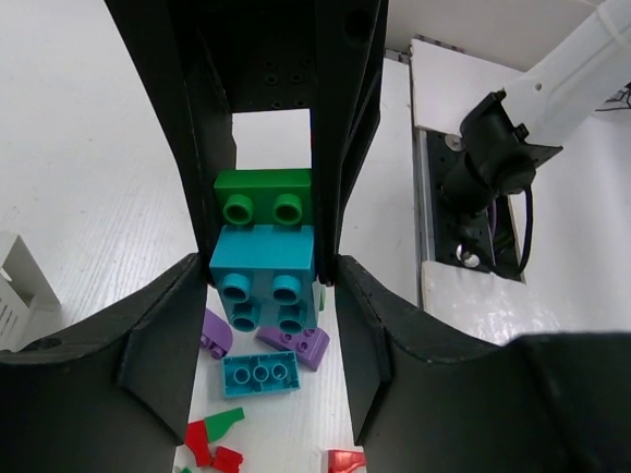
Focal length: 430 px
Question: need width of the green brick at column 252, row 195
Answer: About 1.7cm.

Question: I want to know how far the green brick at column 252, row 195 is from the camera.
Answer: About 13.5cm.

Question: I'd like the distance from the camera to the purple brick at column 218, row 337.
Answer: About 35.2cm.

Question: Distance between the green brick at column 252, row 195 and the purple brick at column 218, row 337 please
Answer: About 24.5cm.

